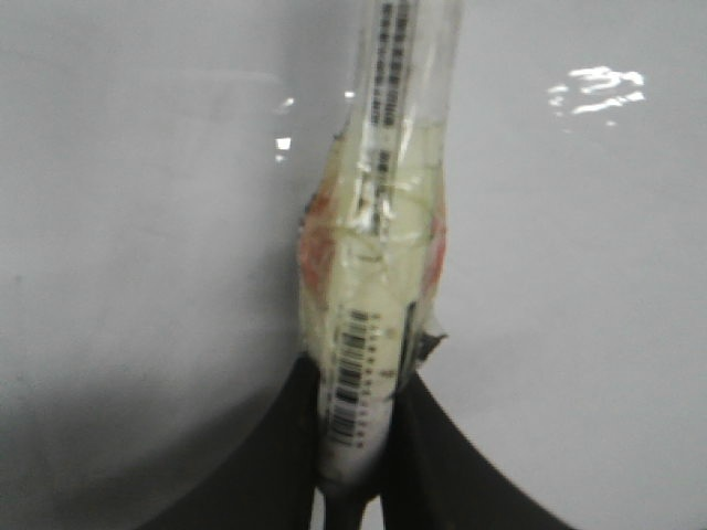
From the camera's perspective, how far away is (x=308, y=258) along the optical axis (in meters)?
0.092

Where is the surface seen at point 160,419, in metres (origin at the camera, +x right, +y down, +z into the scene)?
(-0.047, 0.042, 0.132)

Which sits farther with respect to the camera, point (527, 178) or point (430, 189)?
point (527, 178)

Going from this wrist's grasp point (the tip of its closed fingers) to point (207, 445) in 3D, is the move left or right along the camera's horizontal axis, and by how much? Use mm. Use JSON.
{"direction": "left", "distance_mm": 36}

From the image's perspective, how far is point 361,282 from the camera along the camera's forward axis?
8.2cm

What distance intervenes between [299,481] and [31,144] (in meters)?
0.088

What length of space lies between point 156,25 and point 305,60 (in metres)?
0.031

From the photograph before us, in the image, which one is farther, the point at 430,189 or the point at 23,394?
the point at 23,394

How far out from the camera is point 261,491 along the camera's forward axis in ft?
0.223

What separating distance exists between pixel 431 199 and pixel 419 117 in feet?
0.040

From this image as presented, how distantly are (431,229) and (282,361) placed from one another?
0.223ft

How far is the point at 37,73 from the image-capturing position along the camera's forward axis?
0.358 ft

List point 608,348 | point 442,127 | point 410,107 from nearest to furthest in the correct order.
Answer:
point 410,107 → point 442,127 → point 608,348

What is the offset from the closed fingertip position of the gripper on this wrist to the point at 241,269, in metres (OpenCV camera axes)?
(-0.026, -0.027, 0.011)

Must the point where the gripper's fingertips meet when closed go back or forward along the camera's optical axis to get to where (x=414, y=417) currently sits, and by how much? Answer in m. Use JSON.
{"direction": "back", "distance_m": 0.028}

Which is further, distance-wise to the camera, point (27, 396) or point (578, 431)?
point (578, 431)

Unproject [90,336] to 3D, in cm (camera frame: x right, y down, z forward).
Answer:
(-5.9, 2.1, 12.4)

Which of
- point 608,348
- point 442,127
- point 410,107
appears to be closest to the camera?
point 410,107

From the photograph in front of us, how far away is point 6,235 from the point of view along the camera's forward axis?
0.115 meters

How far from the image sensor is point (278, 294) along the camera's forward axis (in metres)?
0.131

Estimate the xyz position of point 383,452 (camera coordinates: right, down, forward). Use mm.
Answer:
(5, 36, 95)

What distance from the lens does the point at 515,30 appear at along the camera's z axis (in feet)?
0.425

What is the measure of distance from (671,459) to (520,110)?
0.404 feet

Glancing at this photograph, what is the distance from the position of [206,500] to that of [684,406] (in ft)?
0.523

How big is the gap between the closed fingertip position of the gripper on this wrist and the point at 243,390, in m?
0.033

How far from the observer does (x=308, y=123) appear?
12.2cm

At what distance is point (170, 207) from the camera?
0.121 meters
